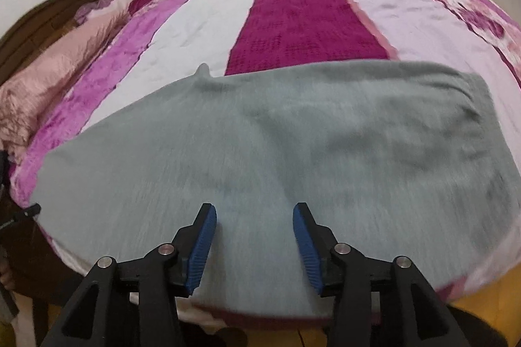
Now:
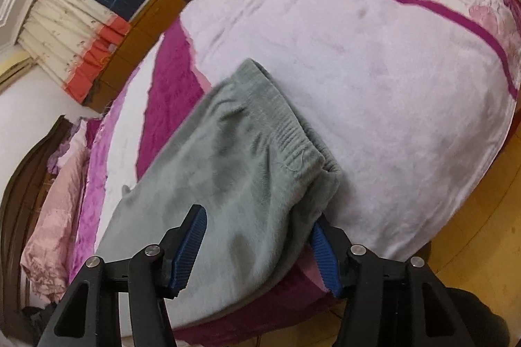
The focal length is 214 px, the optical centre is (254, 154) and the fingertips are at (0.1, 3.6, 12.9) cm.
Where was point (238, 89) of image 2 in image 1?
[476, 95]
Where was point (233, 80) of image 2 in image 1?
[468, 81]
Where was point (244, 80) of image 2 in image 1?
[481, 93]
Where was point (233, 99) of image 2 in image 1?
[472, 99]
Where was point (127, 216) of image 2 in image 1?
[200, 100]
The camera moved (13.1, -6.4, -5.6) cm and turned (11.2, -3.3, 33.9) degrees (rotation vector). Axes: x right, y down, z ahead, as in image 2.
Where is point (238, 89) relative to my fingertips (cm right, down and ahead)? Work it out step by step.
Match in image 1: (476, 95)
Lens distortion: too large to triangulate
Estimated depth ≈ 15.0 cm
Right of the camera ≈ -1.2 cm
Down from the camera ≈ -4.7 cm
From the fingertips = (right, down, depth) - fingertips = (-1.2, -4.7, 15.0) - (0.1, 3.6, 12.9) = (-1.3, -8.3, 2.1) cm
Is that point where the fingertips would close? no
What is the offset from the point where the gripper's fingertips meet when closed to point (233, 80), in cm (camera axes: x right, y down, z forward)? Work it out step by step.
Match in image 1: (468, 81)
Lens distortion: too large to triangulate
Estimated depth ≈ 15.6 cm
Right of the camera ≈ -1.7 cm
Down from the camera ≈ -5.6 cm
From the fingertips = (right, down, depth) - fingertips = (-1.7, -5.6, 15.6) - (0.1, 3.6, 12.9) = (-1.8, -9.2, 2.7) cm
Is that point where the fingertips would close? no
